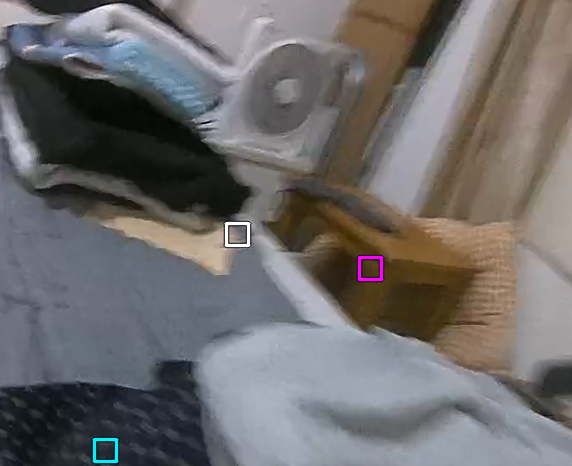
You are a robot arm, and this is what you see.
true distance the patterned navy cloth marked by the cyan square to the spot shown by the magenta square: 947 millimetres
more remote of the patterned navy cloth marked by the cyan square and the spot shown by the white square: the spot shown by the white square
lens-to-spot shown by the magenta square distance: 1258 millimetres
